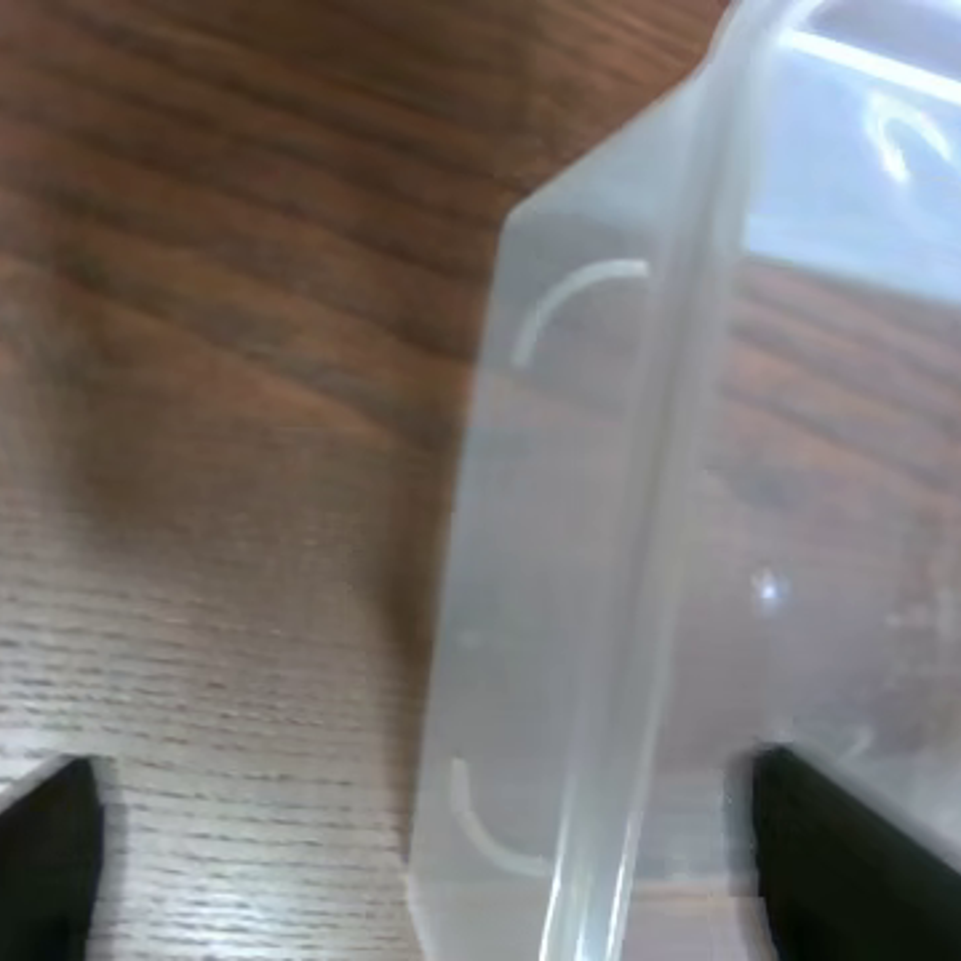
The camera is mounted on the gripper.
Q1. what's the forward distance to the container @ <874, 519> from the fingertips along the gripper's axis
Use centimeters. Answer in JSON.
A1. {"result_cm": 13.4}

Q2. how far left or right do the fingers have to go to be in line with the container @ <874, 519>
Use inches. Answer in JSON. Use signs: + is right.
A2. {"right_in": 4.4}

